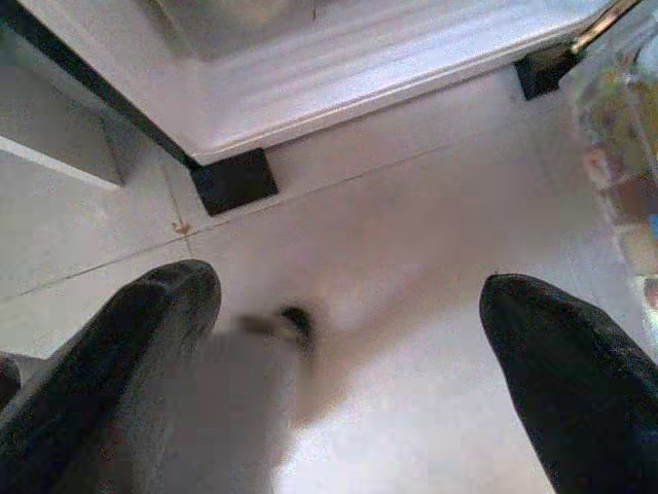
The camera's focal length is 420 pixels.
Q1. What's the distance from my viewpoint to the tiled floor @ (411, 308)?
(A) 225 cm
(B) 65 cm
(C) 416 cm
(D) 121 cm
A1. (B) 65 cm

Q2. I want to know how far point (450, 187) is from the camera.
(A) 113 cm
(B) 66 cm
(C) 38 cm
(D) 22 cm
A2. (B) 66 cm

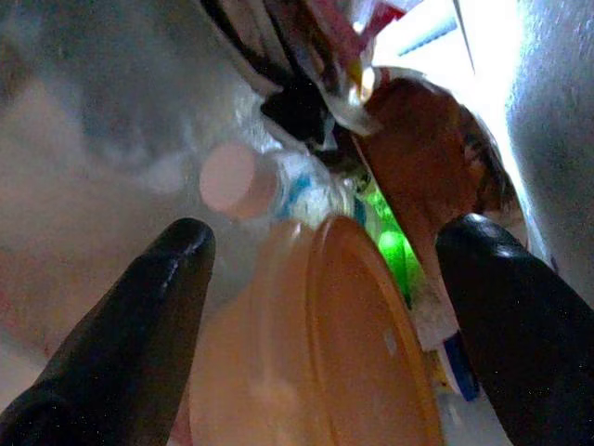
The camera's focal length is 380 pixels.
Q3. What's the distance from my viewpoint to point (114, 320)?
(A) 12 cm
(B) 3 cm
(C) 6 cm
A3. (C) 6 cm

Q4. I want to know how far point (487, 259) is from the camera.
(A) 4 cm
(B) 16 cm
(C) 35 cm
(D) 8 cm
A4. (D) 8 cm

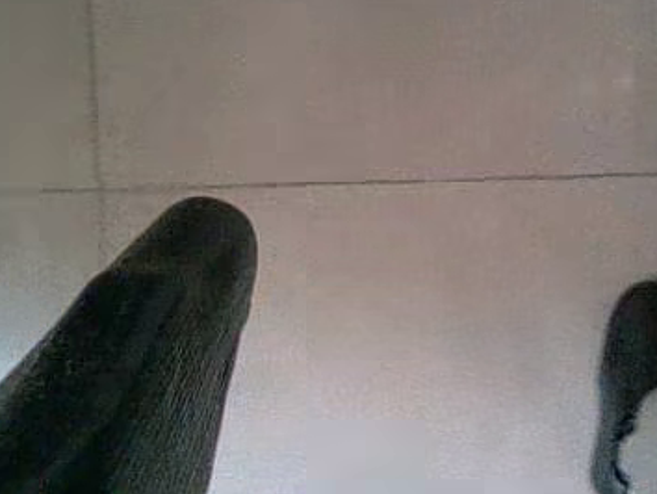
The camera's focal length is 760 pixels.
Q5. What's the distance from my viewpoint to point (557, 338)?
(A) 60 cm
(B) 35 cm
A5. (A) 60 cm

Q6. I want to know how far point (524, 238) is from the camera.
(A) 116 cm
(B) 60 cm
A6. (B) 60 cm

